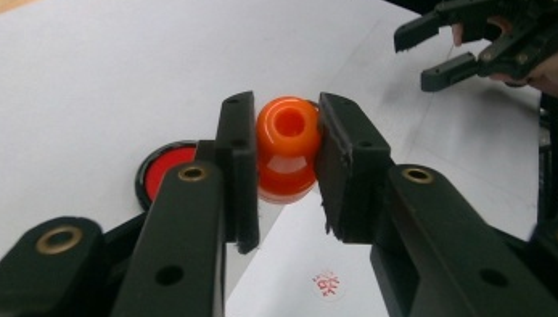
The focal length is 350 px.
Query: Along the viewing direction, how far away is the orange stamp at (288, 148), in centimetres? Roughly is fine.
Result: The depth of the orange stamp at (288, 148) is 10 cm.
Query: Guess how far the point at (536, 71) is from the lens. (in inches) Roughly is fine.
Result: Relative to the camera, the point at (536, 71) sits at a depth of 12 in.
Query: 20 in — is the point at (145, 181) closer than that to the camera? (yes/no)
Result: Yes.
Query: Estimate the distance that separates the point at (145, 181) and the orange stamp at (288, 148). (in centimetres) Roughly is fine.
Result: Straight-line distance, the point at (145, 181) to the orange stamp at (288, 148): 15 cm.
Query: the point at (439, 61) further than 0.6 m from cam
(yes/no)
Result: No.
